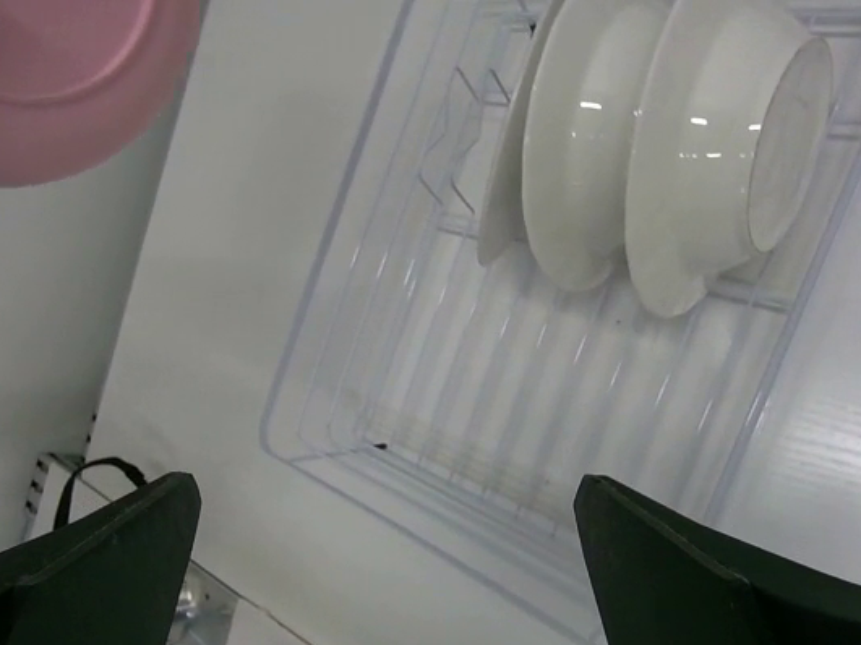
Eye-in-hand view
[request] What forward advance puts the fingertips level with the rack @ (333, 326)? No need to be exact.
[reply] 35 centimetres.
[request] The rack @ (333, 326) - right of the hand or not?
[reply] no
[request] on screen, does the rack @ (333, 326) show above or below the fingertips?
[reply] Above.
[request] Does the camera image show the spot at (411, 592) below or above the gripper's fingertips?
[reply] Below.
